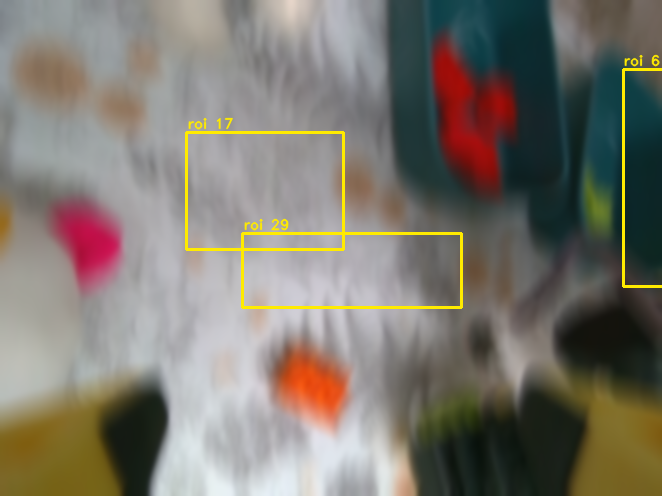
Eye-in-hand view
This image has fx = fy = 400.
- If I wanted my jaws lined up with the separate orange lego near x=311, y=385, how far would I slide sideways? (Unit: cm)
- 1.8 centimetres to the left
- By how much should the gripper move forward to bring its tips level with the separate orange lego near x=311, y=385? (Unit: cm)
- ~13.5 centimetres
